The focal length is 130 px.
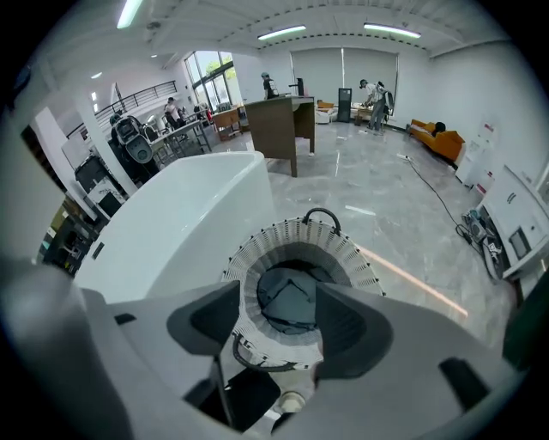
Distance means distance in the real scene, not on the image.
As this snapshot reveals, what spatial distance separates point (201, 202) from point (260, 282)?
0.585 metres

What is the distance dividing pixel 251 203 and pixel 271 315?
0.436 m

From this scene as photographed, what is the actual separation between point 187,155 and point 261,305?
3375 millimetres

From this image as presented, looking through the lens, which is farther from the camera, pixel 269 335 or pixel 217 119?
pixel 217 119

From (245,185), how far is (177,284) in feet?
1.001

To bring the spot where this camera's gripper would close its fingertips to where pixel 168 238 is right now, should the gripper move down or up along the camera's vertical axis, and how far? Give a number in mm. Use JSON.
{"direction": "down", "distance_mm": 63}

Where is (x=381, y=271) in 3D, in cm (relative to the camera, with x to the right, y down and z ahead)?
(62.6, 30.8, 62.4)

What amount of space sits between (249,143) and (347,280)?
126.18 inches

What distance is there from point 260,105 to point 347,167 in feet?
3.903

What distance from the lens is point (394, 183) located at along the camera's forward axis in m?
1.117

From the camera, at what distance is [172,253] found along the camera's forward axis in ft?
0.697

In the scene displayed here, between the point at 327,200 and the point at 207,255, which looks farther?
the point at 327,200

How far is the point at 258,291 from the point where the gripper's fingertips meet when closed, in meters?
0.479

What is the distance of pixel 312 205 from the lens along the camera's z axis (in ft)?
3.492

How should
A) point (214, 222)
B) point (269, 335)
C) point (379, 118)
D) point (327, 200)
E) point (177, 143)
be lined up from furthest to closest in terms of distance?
1. point (379, 118)
2. point (177, 143)
3. point (327, 200)
4. point (269, 335)
5. point (214, 222)

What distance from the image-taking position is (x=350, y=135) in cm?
232.3

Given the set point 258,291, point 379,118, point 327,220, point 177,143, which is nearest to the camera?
point 258,291

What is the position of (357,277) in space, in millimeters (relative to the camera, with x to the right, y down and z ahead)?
(245, 176, 341)

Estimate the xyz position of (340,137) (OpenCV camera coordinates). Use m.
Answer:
(1.305, -1.717, 2.262)

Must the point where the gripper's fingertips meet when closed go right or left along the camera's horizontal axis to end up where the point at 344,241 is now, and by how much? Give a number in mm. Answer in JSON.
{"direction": "right", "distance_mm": 217}

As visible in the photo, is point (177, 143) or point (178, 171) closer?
point (178, 171)

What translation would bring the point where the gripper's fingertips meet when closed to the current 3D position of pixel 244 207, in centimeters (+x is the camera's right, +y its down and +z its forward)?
(-9.3, -9.0, 27.5)

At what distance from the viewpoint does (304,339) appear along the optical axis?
350 millimetres

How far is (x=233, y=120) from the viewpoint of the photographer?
306.5 centimetres

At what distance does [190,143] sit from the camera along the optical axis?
2537mm

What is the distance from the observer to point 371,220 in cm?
87.0

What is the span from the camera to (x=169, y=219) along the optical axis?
676 mm
